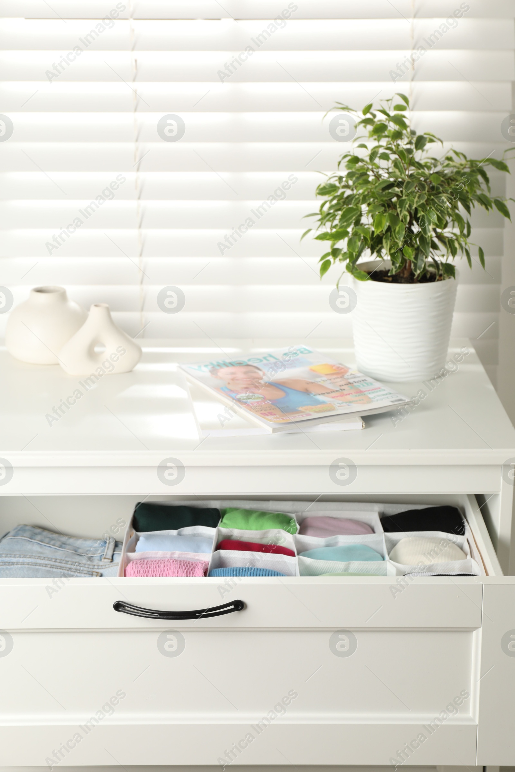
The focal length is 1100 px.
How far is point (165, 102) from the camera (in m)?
1.33
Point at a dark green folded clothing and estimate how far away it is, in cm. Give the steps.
Pixel: (172, 516)
Opposite edges: (133, 517), (220, 516)
Size in pixels = √((220 − 133)² + (517 − 516)²) = 87 px
True size ≈ 9.4 cm
Depth = focal length × true size / size in pixels = 1100 × 9.4 / 87 = 118.9 cm
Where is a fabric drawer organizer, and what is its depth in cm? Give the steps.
Pixel: (303, 545)
Opposite edges: (124, 545), (473, 542)
Size in pixels = √((473 − 124)² + (545 − 542)²) = 349 px
True size ≈ 35.5 cm
Depth = focal length × true size / size in pixels = 1100 × 35.5 / 349 = 111.9 cm
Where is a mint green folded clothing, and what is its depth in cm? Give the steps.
Pixel: (343, 554)
Opposite edges: (299, 554), (381, 556)
Size in pixels = √((381 − 299)² + (556 − 554)²) = 82 px
True size ≈ 8.3 cm
Depth = focal length × true size / size in pixels = 1100 × 8.3 / 82 = 111.3 cm
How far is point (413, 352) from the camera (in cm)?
120.4
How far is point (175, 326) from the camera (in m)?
1.41
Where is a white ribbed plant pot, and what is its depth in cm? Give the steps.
Pixel: (401, 326)
Opposite edges: (388, 379), (412, 285)
Size in pixels = √((412 − 388)² + (379 − 285)²) = 97 px
True size ≈ 10.6 cm
Depth = focal length × true size / size in pixels = 1100 × 10.6 / 97 = 120.2 cm
